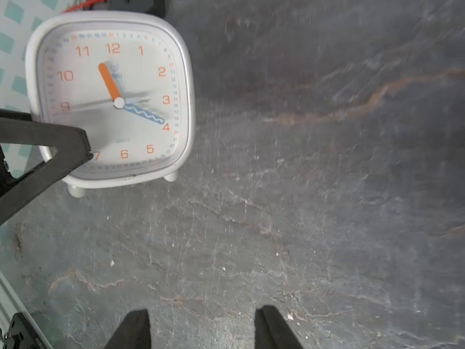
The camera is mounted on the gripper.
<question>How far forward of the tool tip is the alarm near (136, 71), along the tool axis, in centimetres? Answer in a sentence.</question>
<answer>The alarm near (136, 71) lies ahead of the gripper tips, along the gripper axis, by 12.9cm.</answer>
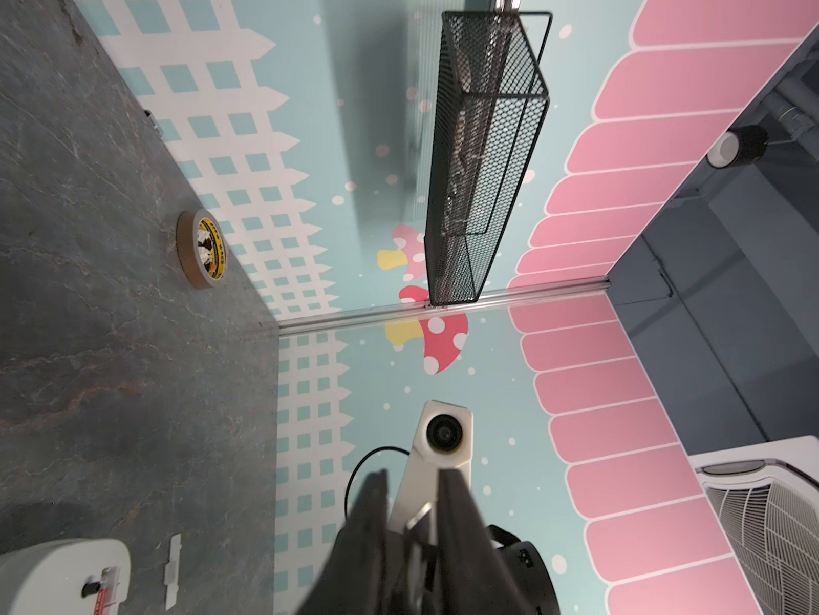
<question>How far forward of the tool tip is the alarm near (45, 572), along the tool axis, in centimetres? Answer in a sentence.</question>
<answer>The alarm near (45, 572) lies ahead of the gripper tips, along the gripper axis, by 4.1cm.</answer>
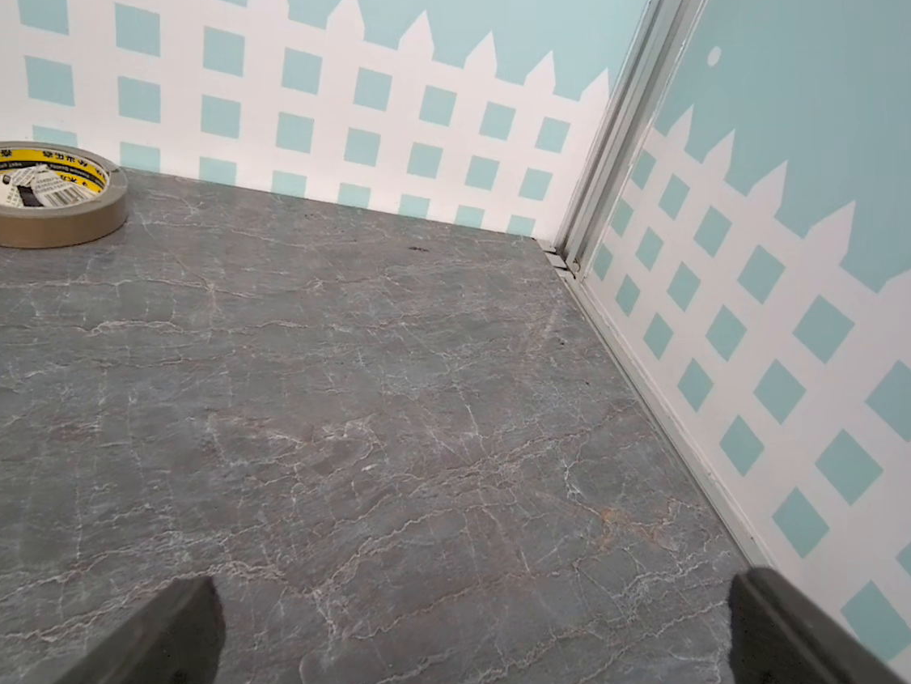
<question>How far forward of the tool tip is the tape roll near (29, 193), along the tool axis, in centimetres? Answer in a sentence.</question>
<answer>The tape roll near (29, 193) lies ahead of the gripper tips, along the gripper axis, by 27.2cm.</answer>
